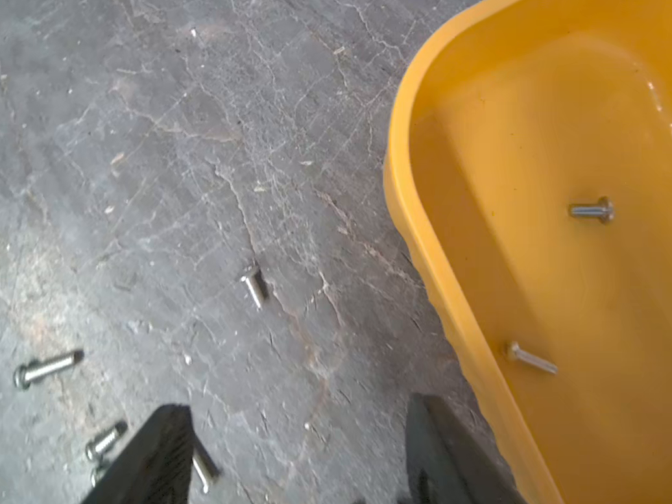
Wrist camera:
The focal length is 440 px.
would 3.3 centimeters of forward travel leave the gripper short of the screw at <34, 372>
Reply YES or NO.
YES

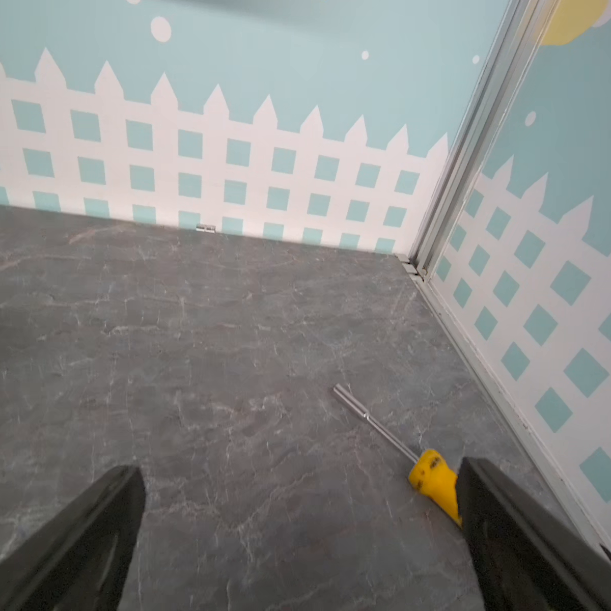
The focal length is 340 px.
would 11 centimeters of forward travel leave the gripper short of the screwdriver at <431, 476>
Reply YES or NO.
NO

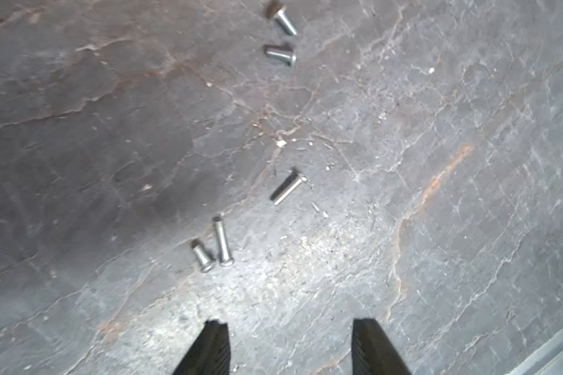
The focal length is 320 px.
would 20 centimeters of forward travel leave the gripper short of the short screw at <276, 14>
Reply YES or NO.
NO

